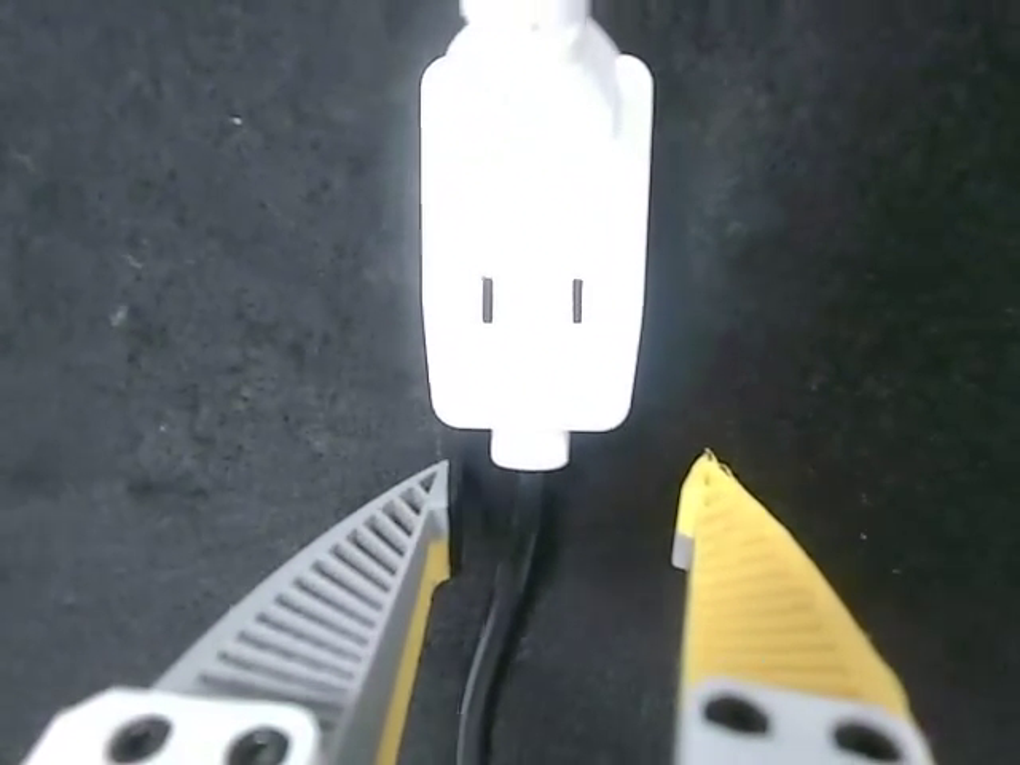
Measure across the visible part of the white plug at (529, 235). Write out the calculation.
True span ≈ 2.8 cm
Endpoints: (423, 235), (646, 235)
Span in pixels = 646 - 423 = 223 px
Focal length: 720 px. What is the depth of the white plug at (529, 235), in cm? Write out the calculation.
Distance from the camera = focal length * true span / span in pixels = 720 * 2.8 / 223 = 9.0 cm
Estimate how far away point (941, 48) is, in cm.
10.0
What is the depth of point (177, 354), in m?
0.120
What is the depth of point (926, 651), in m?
0.121
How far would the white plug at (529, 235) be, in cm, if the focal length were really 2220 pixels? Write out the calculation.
Distance from the camera = focal length * true span / span in pixels = 2220 * 2.8 / 223 = 27.9 cm
